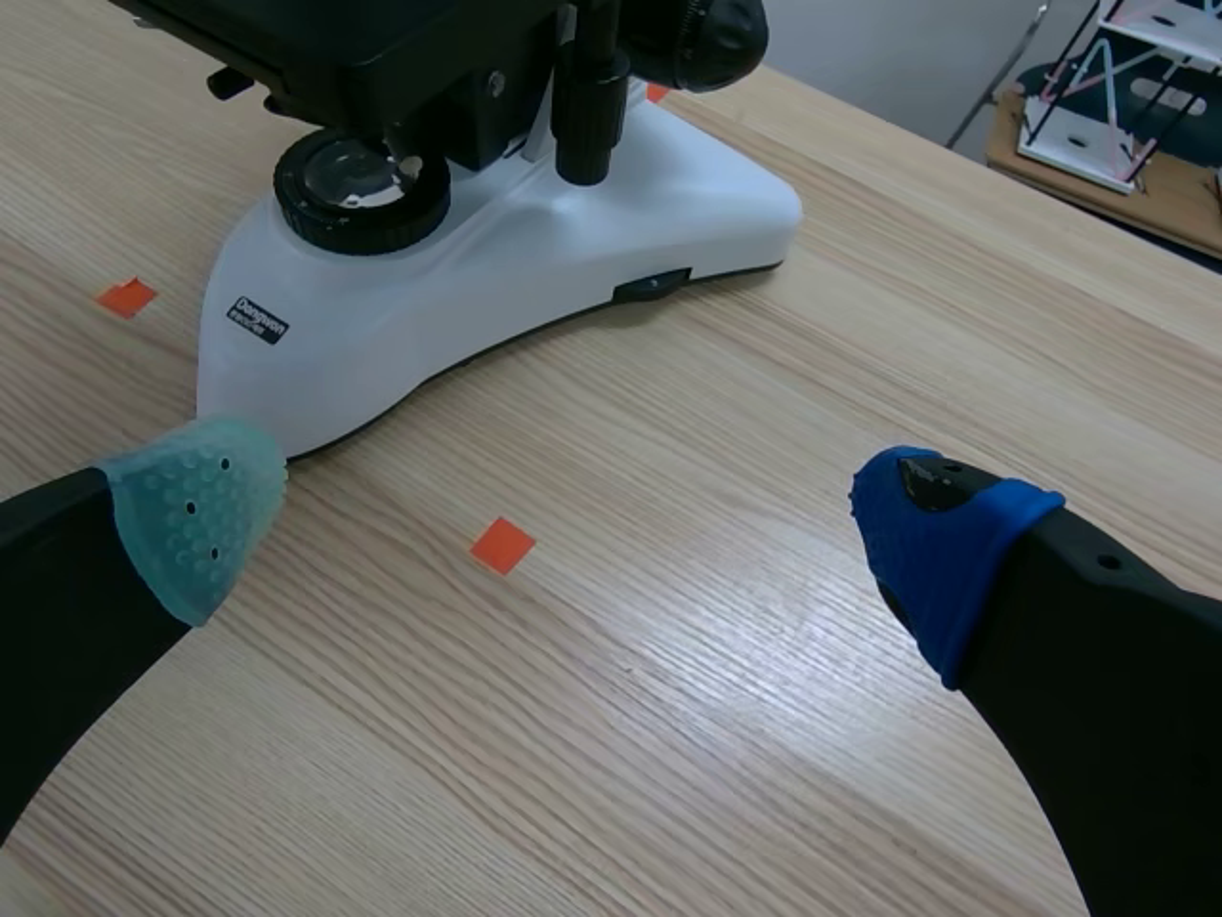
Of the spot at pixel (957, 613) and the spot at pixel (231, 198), the spot at pixel (231, 198) is lower.
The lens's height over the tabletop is 28.2 cm.
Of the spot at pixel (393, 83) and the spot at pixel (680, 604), the spot at pixel (393, 83) is higher.
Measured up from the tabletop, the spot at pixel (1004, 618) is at 20.3 cm.
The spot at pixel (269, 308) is 5.9 cm above the tabletop.
